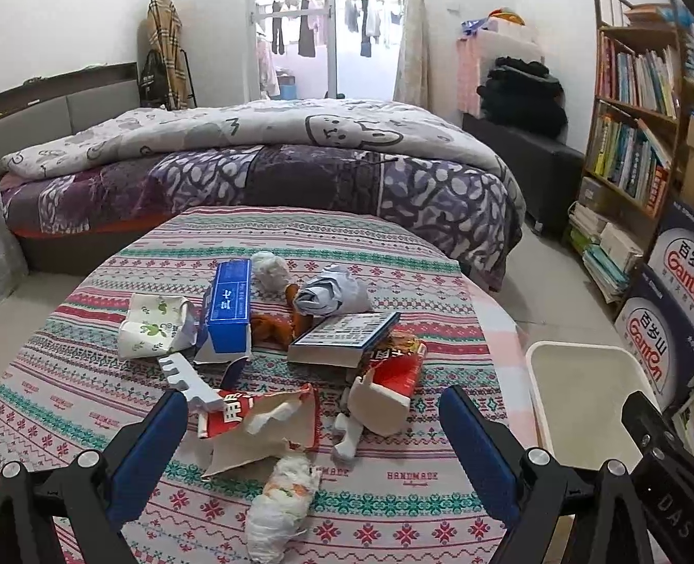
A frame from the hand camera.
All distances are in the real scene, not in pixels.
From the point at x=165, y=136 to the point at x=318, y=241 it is 58.1 cm.
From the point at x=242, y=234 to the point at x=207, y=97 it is 259.1 cm.
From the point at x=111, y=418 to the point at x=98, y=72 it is 236.3 cm.
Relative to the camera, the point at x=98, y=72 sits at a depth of 128.1 cm.
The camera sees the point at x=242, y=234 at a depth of 48.7 cm.
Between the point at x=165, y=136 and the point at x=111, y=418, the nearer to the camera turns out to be the point at x=111, y=418.
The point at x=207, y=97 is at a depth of 227.4 cm.
